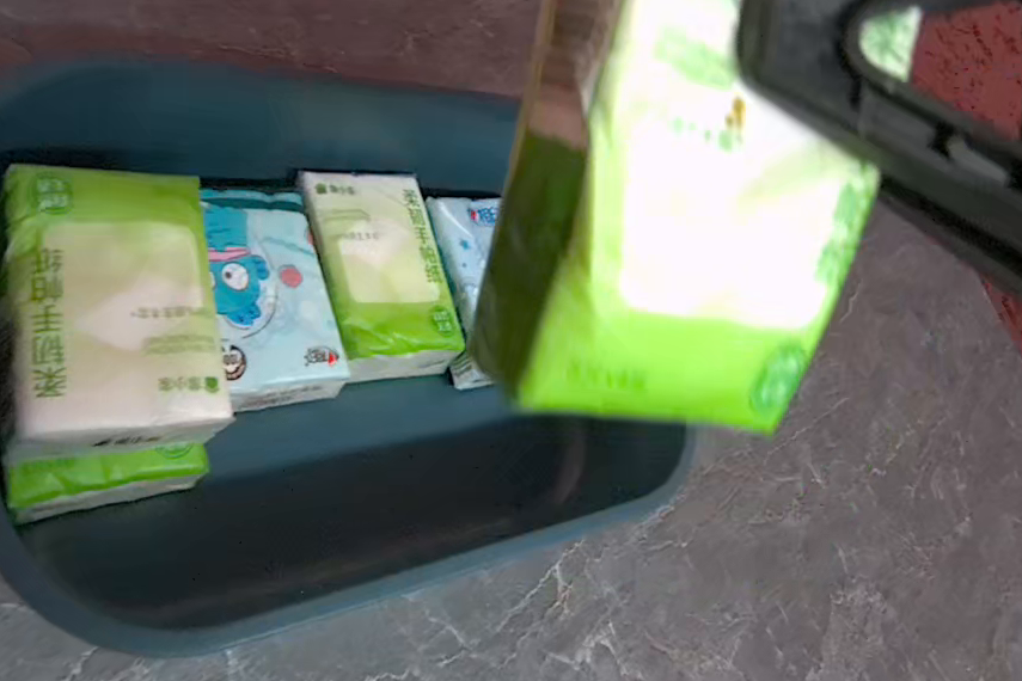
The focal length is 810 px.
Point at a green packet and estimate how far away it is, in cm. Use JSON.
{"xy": [681, 209], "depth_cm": 11.6}
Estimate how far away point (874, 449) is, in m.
0.489
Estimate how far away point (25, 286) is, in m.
0.209
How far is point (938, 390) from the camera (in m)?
0.557
